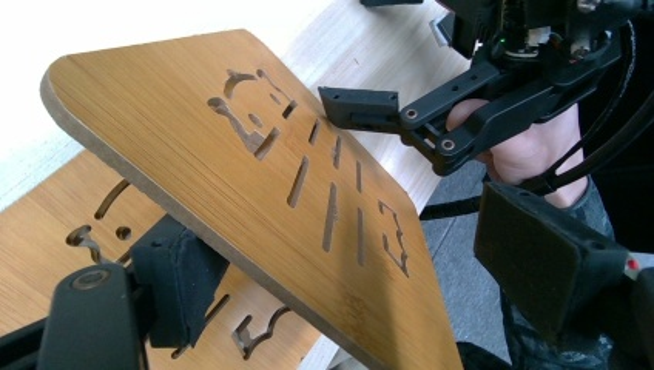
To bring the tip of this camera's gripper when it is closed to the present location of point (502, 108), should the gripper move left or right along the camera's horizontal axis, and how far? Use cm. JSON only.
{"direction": "right", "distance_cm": 6.3}

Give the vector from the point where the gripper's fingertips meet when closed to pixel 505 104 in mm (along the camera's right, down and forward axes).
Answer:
(65, -41, 26)

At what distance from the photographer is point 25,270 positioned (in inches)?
4.97

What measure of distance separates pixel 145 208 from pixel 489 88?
162 mm

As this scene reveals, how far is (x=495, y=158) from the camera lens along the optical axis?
19.0cm

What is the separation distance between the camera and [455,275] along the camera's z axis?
1.07 meters

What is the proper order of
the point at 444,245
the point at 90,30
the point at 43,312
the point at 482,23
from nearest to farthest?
1. the point at 43,312
2. the point at 90,30
3. the point at 482,23
4. the point at 444,245

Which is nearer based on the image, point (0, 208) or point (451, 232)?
point (0, 208)

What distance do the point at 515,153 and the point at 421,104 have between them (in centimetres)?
6.8

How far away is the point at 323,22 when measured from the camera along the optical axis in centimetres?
20.5

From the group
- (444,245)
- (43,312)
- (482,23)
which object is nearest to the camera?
(43,312)

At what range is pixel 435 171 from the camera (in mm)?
155

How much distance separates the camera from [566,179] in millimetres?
186

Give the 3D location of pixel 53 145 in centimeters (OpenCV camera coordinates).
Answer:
(-11.6, -1.7, 14.0)

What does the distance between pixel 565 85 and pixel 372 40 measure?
0.397ft

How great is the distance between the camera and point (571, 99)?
152 millimetres

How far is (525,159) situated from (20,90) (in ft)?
0.79

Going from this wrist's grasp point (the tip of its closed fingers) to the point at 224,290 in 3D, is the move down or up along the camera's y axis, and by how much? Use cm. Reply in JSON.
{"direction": "down", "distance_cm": 4.2}

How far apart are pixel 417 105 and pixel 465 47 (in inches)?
3.81

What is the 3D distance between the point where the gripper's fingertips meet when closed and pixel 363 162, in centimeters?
6.5

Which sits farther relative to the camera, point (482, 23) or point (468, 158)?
point (482, 23)

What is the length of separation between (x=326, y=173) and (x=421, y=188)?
0.12 metres

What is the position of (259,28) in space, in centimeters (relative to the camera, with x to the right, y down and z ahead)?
(-3.8, -8.8, 18.6)

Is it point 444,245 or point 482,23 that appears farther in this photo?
point 444,245

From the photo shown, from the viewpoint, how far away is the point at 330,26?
0.21m

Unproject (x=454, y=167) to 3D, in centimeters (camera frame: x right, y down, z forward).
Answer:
(5.7, -0.8, 15.0)

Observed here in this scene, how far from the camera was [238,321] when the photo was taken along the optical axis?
0.16 m
